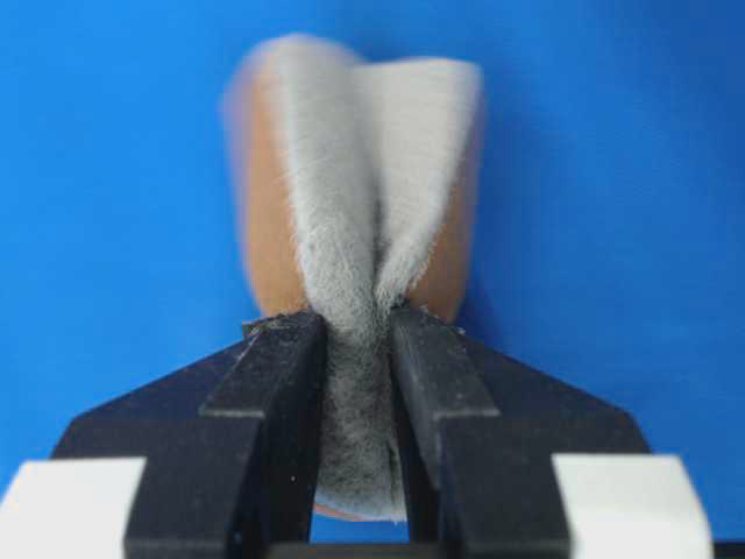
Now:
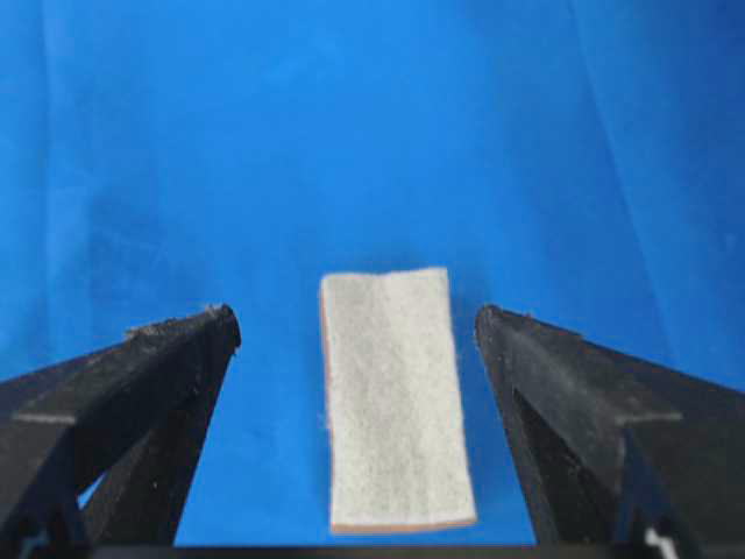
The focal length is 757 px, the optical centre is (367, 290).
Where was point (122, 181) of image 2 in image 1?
out of view
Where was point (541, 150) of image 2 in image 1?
out of view
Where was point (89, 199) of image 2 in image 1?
out of view
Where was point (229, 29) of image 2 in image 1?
out of view
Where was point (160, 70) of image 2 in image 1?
out of view
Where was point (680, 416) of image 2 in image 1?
on the gripper
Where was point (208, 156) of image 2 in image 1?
out of view
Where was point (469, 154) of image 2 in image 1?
out of view
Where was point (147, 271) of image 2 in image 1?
out of view
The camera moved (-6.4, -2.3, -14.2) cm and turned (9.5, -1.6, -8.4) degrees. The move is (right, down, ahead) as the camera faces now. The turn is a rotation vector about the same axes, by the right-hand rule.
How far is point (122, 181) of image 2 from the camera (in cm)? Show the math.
Match in image 1: out of view, so can't triangulate
Depth by eye ~ 37.8 cm
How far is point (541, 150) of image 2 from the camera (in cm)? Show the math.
Match in image 1: out of view, so can't triangulate
Depth by eye ~ 38.0 cm
